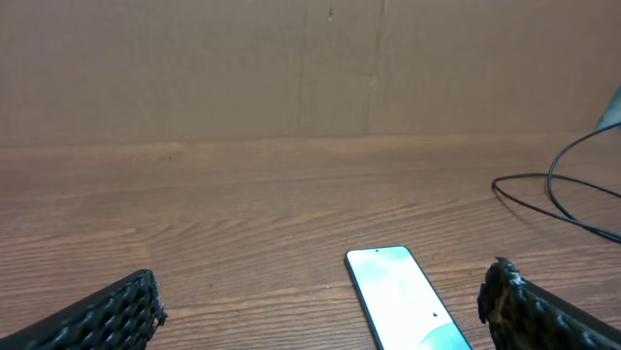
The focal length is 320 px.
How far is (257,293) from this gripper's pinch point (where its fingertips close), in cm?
22.8

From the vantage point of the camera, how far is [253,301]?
29.4 cm

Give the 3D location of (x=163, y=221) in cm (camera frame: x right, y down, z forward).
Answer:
(-18.2, 5.5, 38.7)

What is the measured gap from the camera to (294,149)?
594 millimetres

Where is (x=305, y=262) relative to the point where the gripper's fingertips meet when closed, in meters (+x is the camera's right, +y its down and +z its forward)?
(-0.006, 0.060, 0.247)

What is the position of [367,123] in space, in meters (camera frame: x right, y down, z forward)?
(0.119, -0.111, 0.670)

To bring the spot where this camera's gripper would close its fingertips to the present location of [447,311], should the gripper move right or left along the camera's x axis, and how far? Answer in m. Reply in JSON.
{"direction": "right", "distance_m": 0.127}

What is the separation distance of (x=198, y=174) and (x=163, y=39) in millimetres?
231

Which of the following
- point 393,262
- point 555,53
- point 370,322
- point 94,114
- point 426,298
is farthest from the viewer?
point 555,53

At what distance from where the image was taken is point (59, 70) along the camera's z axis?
1.620 feet

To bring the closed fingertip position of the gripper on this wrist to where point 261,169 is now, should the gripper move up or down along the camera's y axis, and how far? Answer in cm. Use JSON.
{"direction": "up", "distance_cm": 4.5}

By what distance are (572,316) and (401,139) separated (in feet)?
2.09

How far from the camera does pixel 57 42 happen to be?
1.565 feet

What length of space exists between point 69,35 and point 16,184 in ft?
0.77

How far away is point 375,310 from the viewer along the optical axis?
287 mm

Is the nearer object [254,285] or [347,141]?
[254,285]

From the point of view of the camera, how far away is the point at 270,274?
0.32 m

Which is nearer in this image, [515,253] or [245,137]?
[515,253]

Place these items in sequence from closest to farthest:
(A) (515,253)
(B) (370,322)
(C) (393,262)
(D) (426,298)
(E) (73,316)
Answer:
(E) (73,316) < (B) (370,322) < (D) (426,298) < (C) (393,262) < (A) (515,253)

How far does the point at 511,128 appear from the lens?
0.77m

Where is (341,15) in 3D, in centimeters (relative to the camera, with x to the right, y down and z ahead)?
(5.3, -28.8, 56.0)

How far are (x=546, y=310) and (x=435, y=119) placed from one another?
69.6cm

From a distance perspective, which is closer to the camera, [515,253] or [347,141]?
[515,253]

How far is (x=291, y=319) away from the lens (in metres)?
0.28

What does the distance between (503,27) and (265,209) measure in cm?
61.4

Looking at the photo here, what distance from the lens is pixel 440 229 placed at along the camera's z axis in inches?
16.13

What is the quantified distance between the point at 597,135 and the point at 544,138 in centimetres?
17.8
